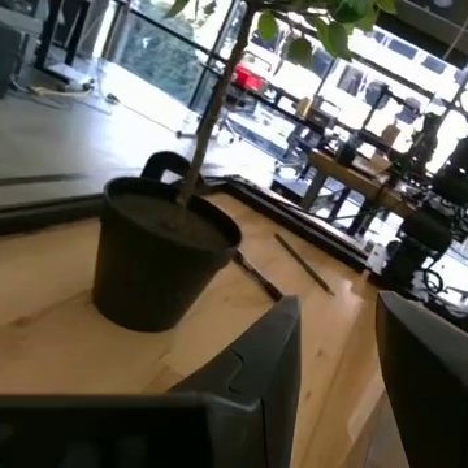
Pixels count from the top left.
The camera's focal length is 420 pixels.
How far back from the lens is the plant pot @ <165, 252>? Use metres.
0.313 m.
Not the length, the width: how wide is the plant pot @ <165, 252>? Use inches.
4.0 in.
